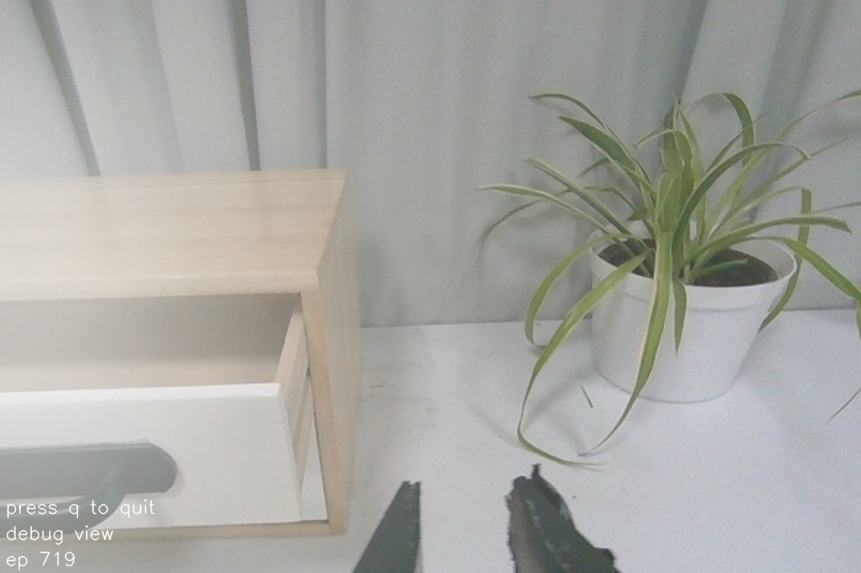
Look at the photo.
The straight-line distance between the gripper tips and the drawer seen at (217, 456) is 0.19 m.
